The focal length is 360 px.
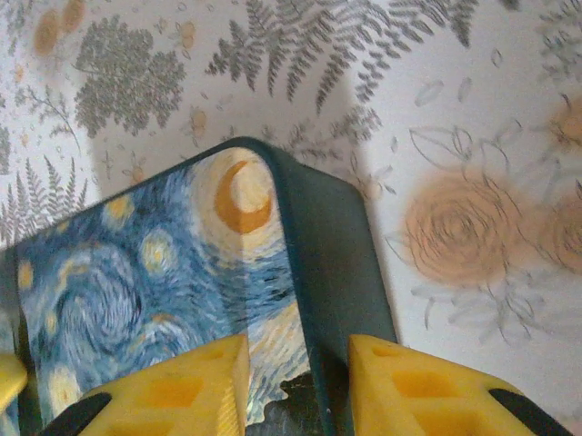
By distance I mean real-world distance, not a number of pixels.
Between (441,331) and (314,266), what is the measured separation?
78 millimetres

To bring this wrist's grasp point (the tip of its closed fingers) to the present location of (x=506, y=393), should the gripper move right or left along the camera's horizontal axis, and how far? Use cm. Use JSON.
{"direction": "right", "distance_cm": 3.7}

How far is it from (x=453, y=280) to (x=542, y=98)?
2.91 inches

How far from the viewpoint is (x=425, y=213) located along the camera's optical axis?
5.71 inches

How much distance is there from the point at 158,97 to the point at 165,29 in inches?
1.78

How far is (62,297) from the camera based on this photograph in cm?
13.6

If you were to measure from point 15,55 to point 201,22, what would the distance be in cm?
24.2

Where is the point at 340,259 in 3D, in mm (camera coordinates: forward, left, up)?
(112, -15, -13)

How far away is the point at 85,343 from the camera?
0.127 meters

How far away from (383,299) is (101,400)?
10.7cm

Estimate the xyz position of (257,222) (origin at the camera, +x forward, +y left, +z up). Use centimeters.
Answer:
(9.3, 0.9, -0.1)

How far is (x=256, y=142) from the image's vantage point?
9.7 cm

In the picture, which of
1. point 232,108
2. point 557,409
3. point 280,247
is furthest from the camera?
point 232,108

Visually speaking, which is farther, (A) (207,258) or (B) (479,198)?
(B) (479,198)

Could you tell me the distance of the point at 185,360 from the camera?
7.7 cm

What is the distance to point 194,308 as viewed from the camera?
10.2cm

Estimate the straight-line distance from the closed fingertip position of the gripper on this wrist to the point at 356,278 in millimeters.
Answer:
37

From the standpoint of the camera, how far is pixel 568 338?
0.393 ft

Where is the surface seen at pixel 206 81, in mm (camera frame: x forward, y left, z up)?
(210, 51, 81)

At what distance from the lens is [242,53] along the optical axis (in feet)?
0.647

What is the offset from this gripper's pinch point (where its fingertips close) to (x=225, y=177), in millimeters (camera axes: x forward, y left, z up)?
(6, 20, 47)

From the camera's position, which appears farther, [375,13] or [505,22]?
[375,13]

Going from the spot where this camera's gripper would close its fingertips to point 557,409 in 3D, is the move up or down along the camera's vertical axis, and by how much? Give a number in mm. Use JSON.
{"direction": "down", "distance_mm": 30}

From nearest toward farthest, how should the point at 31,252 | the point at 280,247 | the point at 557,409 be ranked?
the point at 280,247
the point at 557,409
the point at 31,252

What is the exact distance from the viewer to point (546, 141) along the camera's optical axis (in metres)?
0.126

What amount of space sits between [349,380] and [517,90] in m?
0.121

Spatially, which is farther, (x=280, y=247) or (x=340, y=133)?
(x=340, y=133)
